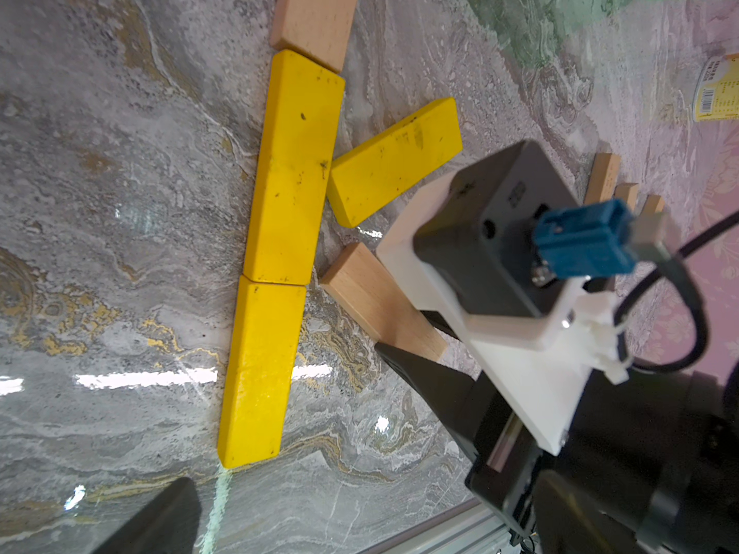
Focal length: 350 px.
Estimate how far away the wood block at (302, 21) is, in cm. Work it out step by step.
Actual span ≈ 3.2 cm
Endpoints: (274, 16), (350, 31)
Span in the image = √((350 - 274)² + (31 - 16)²) = 77 px
Depth = focal length · actual span / span in the image = 350 · 3.2 / 77 = 14.5 cm
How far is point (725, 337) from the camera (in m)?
0.628
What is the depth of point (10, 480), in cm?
13.5
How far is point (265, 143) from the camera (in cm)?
14.9
